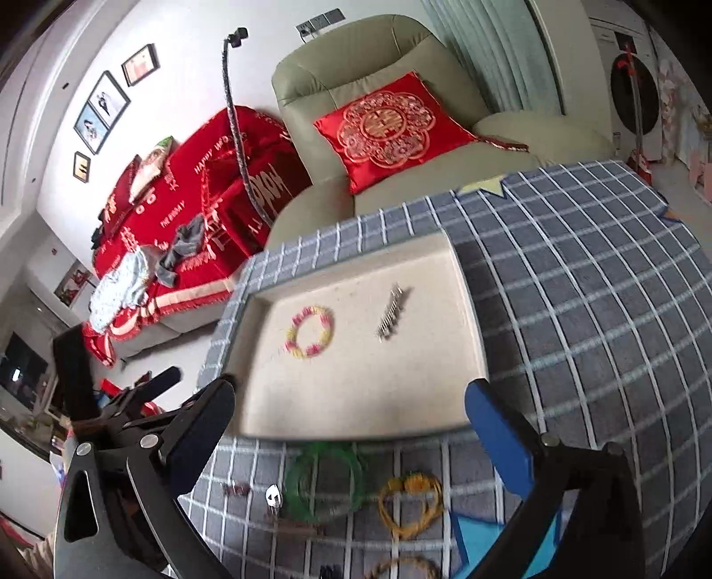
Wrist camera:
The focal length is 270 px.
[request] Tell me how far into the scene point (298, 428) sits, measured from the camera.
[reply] Approximately 250 millimeters
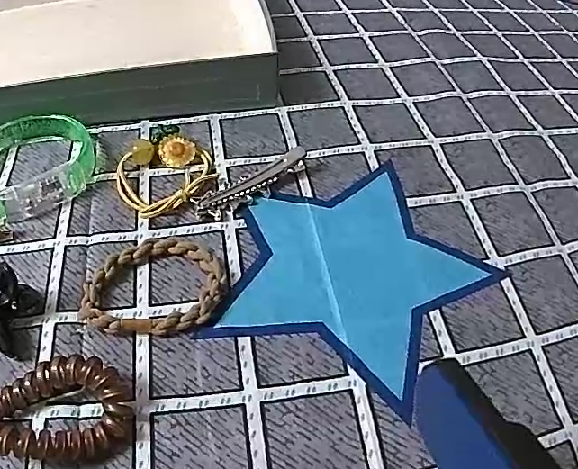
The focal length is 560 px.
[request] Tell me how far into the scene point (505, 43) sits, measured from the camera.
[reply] Approximately 392 millimeters
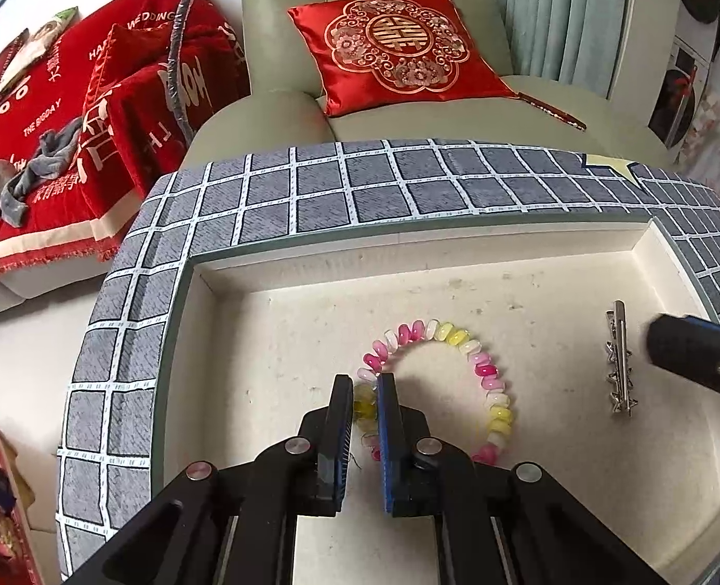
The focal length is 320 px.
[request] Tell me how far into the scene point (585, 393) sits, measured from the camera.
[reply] Approximately 119 millimeters
